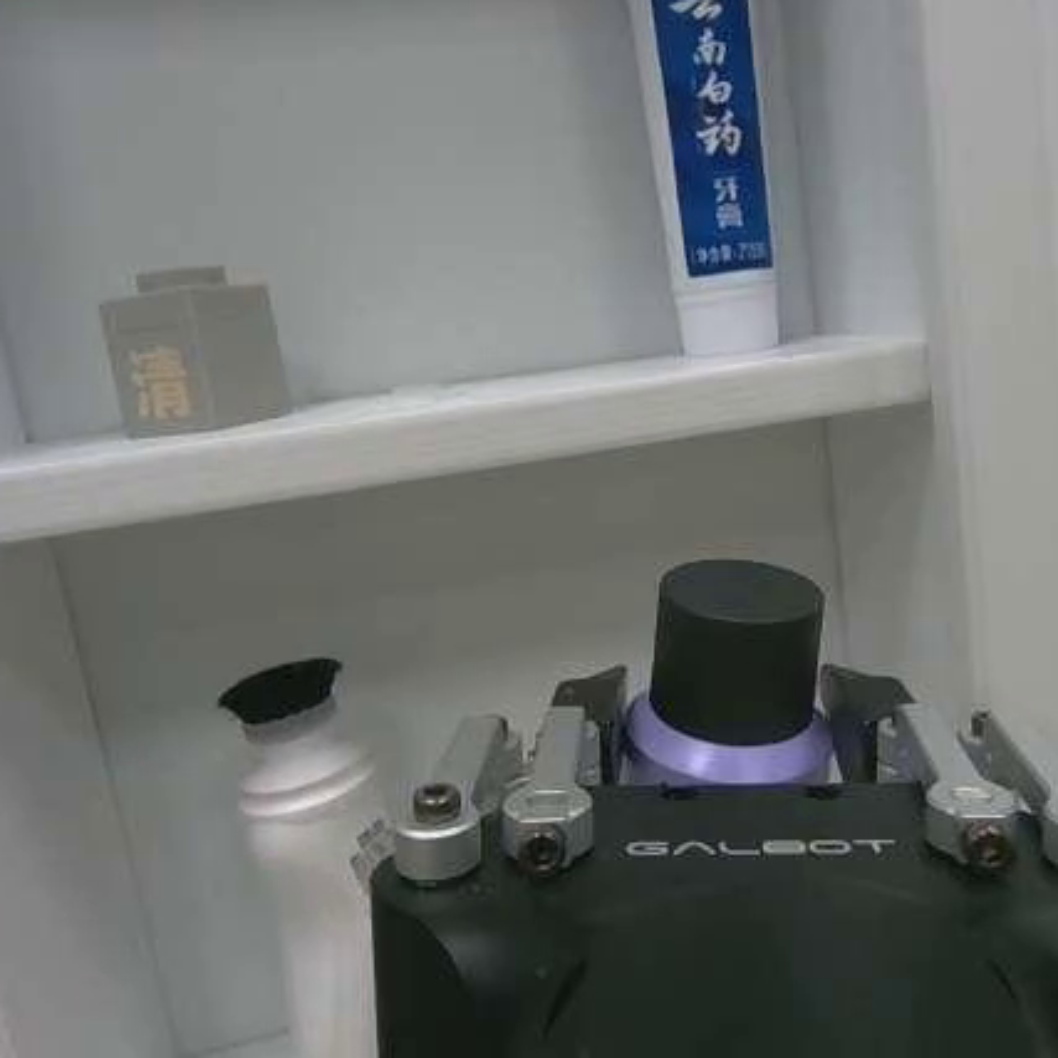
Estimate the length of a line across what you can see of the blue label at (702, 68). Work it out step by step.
Physical span ≈ 3.0 cm
Edge pixels: (663, 74), (754, 62)
Span in pixels = √((754 - 663)² + (74 - 62)²) = 92 px
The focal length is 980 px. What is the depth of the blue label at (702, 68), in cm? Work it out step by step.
Depth = focal length × physical span / span in pixels = 980 × 3.0 / 92 = 32.0 cm
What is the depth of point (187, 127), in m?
0.32
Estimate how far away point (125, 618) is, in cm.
32.8
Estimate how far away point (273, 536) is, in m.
0.34
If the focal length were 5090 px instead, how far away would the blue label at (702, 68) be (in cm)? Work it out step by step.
Depth = focal length × physical span / span in pixels = 5090 × 3.0 / 92 = 166.0 cm
